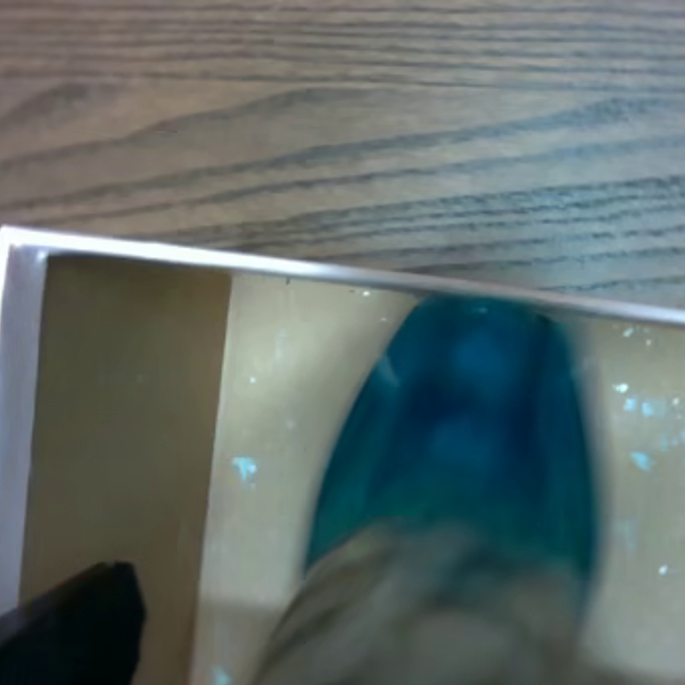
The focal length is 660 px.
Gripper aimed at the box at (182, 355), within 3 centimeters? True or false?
False.
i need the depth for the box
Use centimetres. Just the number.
18.9
